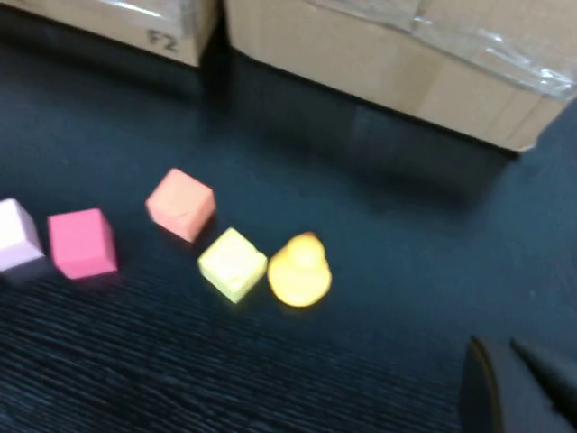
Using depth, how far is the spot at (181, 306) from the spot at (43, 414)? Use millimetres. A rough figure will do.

118 mm

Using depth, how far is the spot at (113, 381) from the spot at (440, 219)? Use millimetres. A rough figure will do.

291 mm

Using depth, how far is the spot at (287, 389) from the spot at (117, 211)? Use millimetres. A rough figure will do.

194 mm

